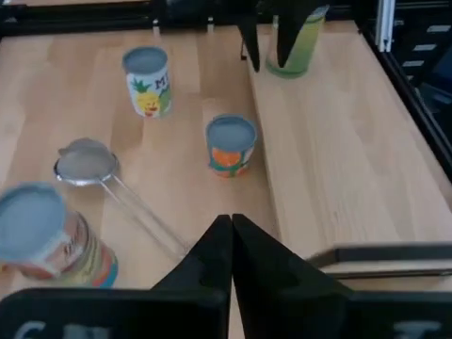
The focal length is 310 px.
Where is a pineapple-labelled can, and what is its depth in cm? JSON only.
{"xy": [144, 59], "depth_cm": 43.0}
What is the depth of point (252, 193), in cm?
40.6
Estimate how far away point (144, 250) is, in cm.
36.5
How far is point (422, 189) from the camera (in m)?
0.355
